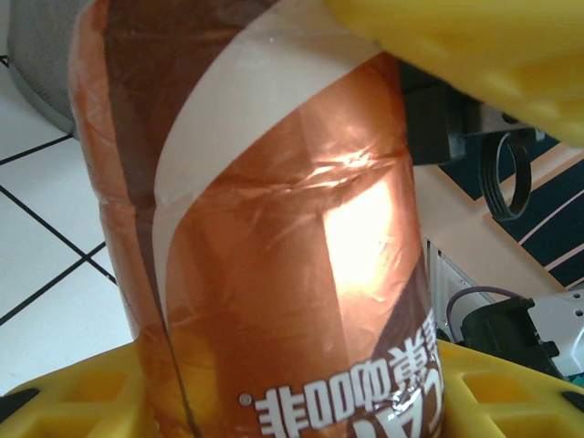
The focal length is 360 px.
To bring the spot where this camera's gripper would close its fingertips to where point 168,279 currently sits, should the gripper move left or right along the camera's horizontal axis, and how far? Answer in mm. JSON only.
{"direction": "left", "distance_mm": 19}

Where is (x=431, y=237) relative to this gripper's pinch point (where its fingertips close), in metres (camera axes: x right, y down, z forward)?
(0.267, -0.002, 0.592)

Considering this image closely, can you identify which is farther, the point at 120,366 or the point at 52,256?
the point at 52,256

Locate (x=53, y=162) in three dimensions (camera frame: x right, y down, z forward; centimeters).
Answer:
(-20.5, -5.0, 31.0)

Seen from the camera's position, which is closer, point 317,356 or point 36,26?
point 317,356

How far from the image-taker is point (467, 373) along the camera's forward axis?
0.227ft

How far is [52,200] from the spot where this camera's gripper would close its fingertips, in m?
0.280

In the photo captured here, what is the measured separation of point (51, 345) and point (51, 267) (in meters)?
0.057

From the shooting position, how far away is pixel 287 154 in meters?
0.047

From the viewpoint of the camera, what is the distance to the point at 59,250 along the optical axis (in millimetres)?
271

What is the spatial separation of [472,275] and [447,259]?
2.43 inches

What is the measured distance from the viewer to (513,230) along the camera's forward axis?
62.4cm

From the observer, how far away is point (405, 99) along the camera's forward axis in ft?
0.380

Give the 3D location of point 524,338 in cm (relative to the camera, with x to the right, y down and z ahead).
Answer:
(22.0, 11.1, 33.6)

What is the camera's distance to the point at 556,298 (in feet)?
1.115

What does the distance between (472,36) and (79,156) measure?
362 mm

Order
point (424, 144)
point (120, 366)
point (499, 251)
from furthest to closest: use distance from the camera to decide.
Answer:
point (499, 251), point (424, 144), point (120, 366)

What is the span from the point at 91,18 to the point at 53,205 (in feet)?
0.947

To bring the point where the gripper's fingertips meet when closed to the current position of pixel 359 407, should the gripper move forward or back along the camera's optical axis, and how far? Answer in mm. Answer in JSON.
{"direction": "back", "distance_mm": 43}

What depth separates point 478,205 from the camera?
62.5cm

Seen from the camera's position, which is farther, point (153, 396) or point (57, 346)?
point (57, 346)

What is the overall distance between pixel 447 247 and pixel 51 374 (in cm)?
70.6

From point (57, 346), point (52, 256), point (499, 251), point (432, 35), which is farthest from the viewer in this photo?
point (499, 251)

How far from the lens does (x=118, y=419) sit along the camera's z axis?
5.7cm

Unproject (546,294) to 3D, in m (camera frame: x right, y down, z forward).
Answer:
(0.475, 0.136, 0.663)

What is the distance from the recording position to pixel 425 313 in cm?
5.9

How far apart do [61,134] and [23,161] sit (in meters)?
0.048
